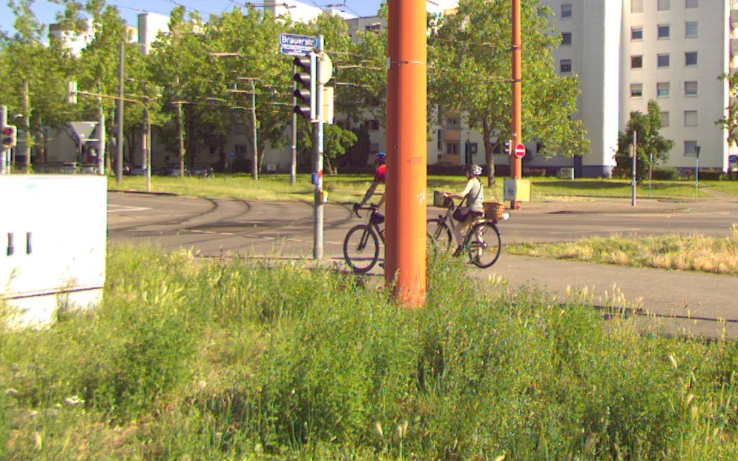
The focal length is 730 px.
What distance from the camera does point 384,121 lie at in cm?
757

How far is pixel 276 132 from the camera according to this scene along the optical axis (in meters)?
75.9

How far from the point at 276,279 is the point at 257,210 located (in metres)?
19.0

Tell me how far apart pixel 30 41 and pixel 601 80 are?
158ft

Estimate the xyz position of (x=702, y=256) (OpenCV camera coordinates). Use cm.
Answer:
(531, 42, 1121)

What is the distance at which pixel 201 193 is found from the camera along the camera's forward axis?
38513mm

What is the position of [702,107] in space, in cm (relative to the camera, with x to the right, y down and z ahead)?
(3185, -1118, 6630)

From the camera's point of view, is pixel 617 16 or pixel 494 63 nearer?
pixel 494 63

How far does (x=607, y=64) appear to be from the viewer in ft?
221

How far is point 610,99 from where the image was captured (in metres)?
68.6

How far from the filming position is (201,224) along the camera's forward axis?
2078cm

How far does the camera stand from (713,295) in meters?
8.44

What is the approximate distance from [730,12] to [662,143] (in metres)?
20.5

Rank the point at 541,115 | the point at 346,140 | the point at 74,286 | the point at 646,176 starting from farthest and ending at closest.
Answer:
the point at 346,140, the point at 646,176, the point at 541,115, the point at 74,286

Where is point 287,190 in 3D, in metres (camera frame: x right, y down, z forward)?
(-4.37, -2.18, 40.69)

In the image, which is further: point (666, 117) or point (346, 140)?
point (346, 140)

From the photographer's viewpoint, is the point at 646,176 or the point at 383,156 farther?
the point at 646,176

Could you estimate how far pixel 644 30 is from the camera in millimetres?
68641

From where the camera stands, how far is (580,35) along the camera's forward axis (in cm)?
6848

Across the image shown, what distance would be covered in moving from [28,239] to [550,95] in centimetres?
5128

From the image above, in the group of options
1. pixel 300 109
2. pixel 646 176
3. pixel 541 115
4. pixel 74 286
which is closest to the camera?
pixel 74 286

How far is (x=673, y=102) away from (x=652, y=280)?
64893mm

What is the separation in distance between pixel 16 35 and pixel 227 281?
5091cm
